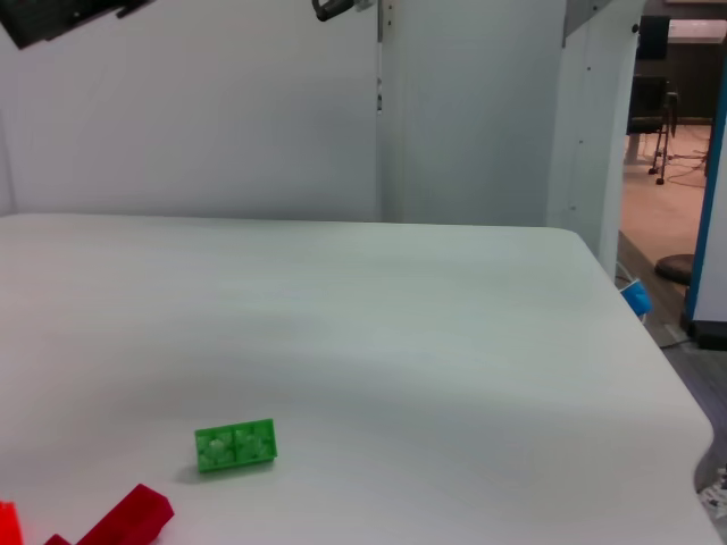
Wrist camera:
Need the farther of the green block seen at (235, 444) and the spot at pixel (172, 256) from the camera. the spot at pixel (172, 256)
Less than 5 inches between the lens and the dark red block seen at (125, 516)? nope
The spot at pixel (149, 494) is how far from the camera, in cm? 24.3 centimetres
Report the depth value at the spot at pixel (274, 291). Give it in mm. 500 millimetres
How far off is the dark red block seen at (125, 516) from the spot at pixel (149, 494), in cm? 1.1 centimetres
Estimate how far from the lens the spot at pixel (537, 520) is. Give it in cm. 25.2 centimetres
